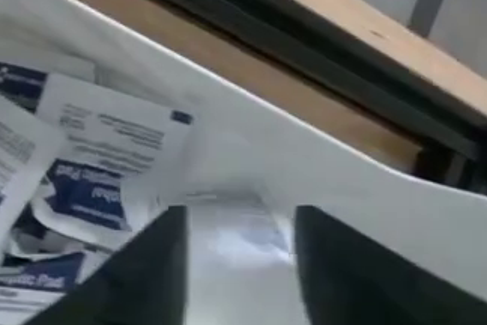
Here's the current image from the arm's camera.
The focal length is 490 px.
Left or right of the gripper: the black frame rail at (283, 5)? Right.
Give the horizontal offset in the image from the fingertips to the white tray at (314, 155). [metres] 0.022 metres right.
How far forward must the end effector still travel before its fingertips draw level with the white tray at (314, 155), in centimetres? 3.7 centimetres.
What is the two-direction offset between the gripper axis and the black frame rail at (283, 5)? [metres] 0.017 metres right; 0.040 metres up.
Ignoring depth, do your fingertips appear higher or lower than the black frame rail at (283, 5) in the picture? Lower.
